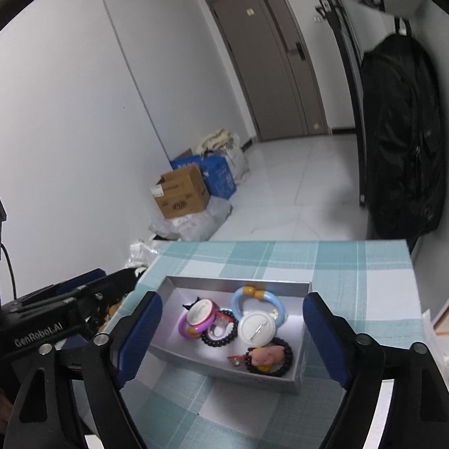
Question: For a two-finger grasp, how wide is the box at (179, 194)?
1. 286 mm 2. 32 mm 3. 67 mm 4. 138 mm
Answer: 1

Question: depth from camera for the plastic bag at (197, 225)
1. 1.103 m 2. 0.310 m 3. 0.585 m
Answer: 1

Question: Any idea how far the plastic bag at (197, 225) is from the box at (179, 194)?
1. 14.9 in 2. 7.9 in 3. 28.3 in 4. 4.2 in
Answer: 2

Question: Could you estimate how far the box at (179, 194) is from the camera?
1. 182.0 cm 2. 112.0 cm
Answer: 2

